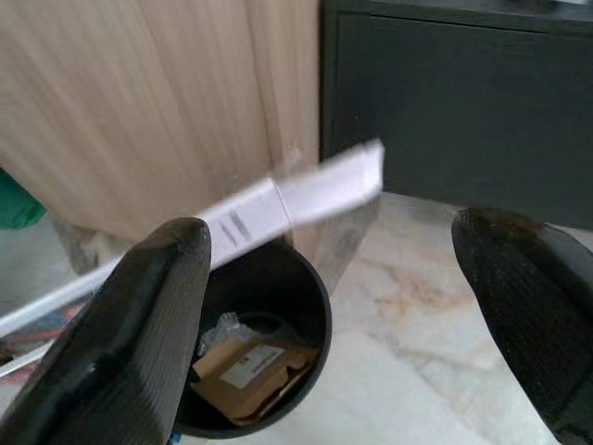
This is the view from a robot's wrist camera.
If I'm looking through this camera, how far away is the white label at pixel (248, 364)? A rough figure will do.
25in.

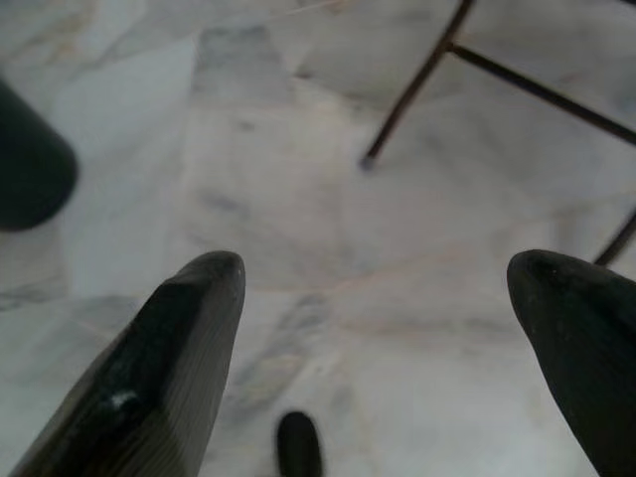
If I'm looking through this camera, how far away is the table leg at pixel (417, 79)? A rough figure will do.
29in.

